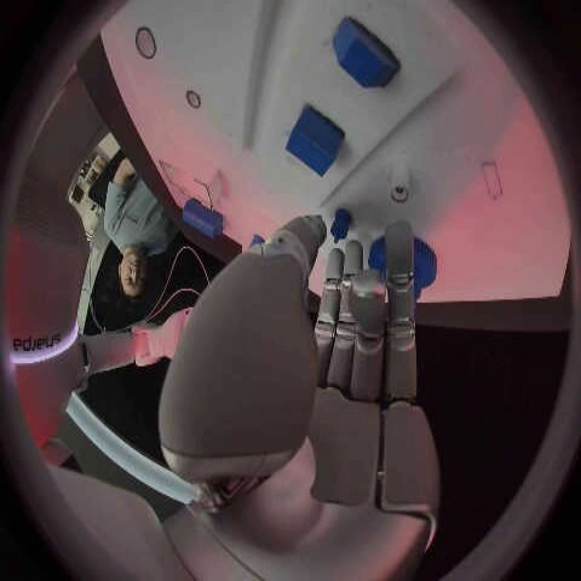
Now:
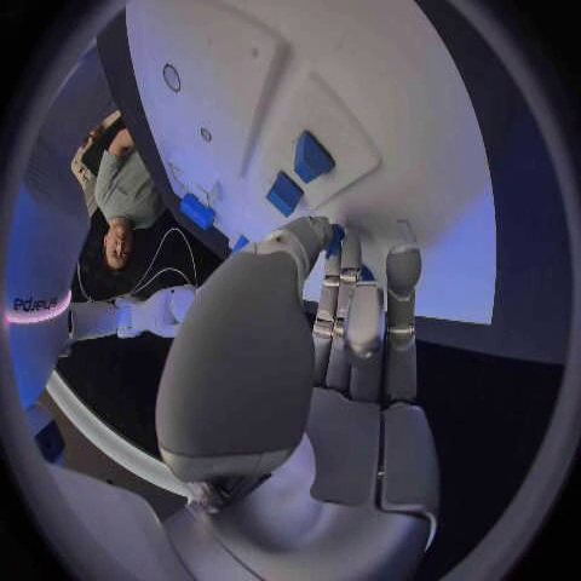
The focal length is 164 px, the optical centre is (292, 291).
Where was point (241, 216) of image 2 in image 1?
[253, 210]
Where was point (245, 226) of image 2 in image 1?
[259, 224]
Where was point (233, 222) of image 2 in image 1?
[244, 222]
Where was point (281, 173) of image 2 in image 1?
[307, 109]
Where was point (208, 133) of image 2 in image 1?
[196, 96]
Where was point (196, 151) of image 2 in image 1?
[186, 132]
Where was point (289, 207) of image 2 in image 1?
[329, 153]
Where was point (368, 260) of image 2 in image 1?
[433, 236]
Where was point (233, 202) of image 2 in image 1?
[240, 193]
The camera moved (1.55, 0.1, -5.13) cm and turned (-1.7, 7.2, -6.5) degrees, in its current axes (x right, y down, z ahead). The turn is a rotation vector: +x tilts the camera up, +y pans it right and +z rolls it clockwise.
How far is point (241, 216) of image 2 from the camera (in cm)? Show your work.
In image 1: (253, 210)
Lens distortion: too large to triangulate
Depth by eye ≈ 21.6 cm
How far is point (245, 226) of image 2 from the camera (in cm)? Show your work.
In image 1: (259, 224)
Lens distortion: too large to triangulate
Depth by eye ≈ 23.9 cm
